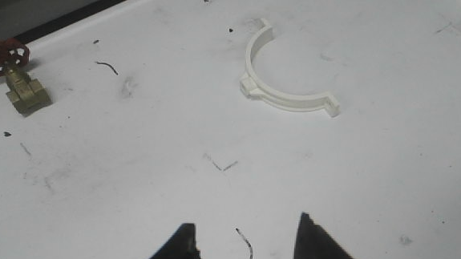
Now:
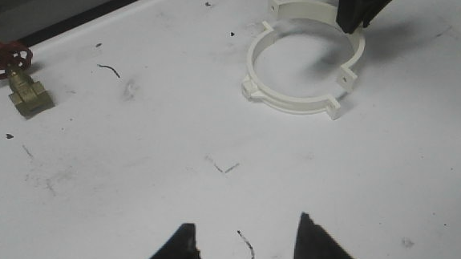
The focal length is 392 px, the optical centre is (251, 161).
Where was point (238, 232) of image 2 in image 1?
[236, 229]
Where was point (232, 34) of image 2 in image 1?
[231, 30]
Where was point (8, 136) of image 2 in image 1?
[6, 134]
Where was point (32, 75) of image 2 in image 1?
[29, 73]
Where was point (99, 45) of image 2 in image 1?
[96, 41]
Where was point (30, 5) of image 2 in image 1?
[26, 1]
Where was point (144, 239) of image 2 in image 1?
[143, 237]
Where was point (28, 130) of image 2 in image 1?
[26, 128]
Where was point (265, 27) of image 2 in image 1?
[264, 24]
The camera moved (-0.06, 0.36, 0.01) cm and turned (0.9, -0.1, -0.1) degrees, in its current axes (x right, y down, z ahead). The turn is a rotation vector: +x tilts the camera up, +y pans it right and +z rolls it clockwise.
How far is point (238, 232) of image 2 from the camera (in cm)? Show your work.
Same point in image 1: (236, 229)
Lens distortion: small
Without the rotation = (236, 229) rotated by (-0.9, 0.1, 0.1) degrees = (237, 235)
Disparity in y = 235 - 232 = 3 px, too small to triangulate
Depth by eye ≈ 35.4 cm
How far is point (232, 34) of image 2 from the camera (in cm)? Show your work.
Same point in image 1: (231, 30)
Lens distortion: small
Without the rotation = (231, 30) rotated by (-0.9, 0.1, 0.1) degrees = (232, 37)
Disparity in y = 37 - 34 = 3 px, too small to triangulate
Depth by eye ≈ 48.7 cm
